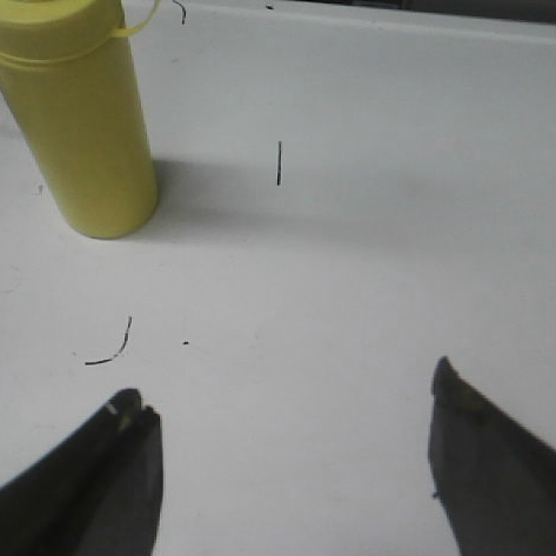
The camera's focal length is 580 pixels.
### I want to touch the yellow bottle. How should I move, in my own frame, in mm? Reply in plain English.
95 mm to the left, 69 mm up and 154 mm forward in the hand's frame.

